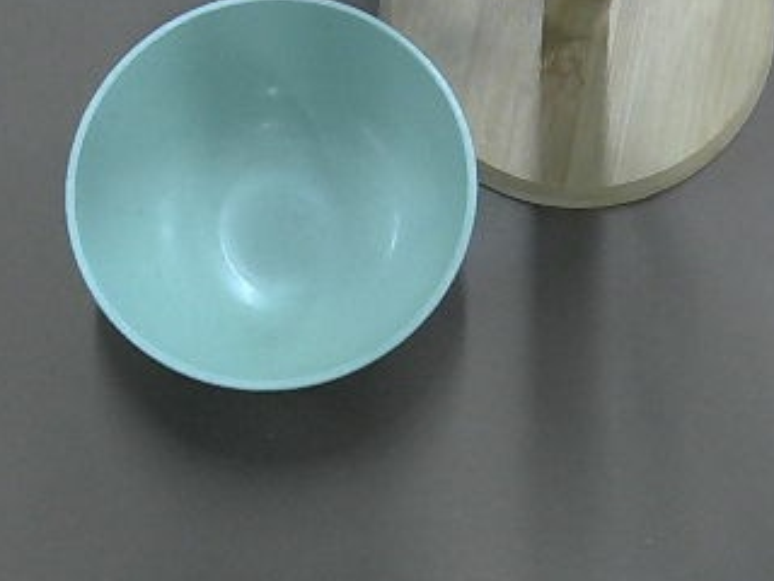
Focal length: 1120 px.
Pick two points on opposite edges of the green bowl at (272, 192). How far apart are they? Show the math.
Real size ≈ 13.3 cm
Opposite edges: (66, 191), (475, 191)
Size in pixels = 475 − 66 = 409 px
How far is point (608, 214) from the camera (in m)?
0.42
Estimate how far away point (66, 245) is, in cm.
42.0
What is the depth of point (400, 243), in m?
0.40
